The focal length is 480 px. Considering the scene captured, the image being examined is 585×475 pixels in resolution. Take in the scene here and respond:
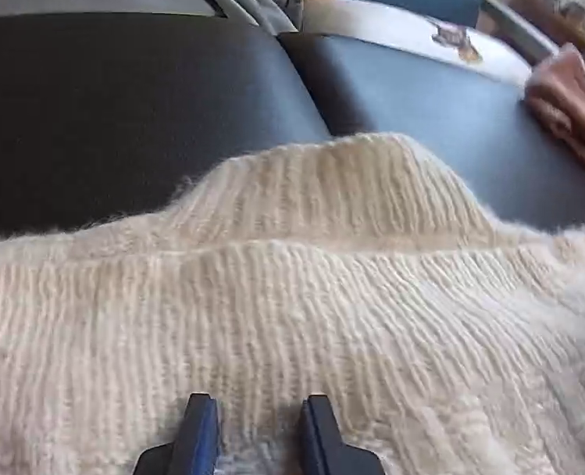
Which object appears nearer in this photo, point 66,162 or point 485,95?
point 66,162

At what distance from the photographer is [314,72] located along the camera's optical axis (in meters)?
0.354

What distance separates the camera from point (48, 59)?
0.911 feet

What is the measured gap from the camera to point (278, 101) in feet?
0.990

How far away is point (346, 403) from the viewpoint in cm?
12.3

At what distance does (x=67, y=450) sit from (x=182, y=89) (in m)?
0.234

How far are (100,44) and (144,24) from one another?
0.170ft

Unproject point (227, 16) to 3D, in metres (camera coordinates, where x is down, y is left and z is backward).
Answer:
(-0.315, 0.086, -0.632)

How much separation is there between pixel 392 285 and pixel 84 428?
0.107 meters

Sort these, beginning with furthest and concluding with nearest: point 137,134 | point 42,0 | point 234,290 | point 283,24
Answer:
point 283,24 → point 42,0 → point 137,134 → point 234,290

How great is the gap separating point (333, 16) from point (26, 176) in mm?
687

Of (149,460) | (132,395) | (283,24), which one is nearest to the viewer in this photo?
(149,460)

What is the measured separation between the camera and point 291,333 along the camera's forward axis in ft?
0.442

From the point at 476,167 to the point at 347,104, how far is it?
99 millimetres

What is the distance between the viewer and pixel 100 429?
4.14 inches

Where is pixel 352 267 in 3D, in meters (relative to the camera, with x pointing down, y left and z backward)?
(0.010, -0.021, -0.164)

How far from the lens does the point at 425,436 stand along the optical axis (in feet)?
0.389

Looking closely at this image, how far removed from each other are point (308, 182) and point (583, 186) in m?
0.310

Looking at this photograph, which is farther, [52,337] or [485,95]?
[485,95]

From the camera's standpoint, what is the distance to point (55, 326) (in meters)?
0.127

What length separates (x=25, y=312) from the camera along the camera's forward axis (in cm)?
12.9

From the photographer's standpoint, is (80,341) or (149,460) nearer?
(149,460)

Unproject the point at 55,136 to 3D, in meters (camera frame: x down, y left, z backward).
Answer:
(-0.055, 0.121, -0.225)
